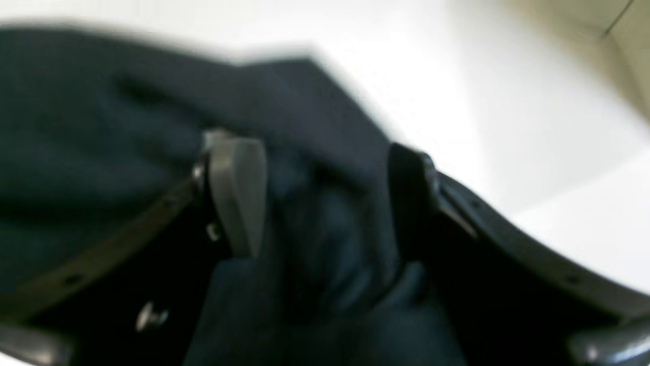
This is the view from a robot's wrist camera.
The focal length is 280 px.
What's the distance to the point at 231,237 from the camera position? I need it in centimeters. around 8.7 centimeters
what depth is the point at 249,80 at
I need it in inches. around 6.7 inches
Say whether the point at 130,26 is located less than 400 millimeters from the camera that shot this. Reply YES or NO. YES
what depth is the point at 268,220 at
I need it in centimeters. around 13.8 centimeters
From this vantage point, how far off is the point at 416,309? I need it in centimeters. around 12.8 centimeters
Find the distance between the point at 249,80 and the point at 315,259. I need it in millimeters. around 114 millimeters
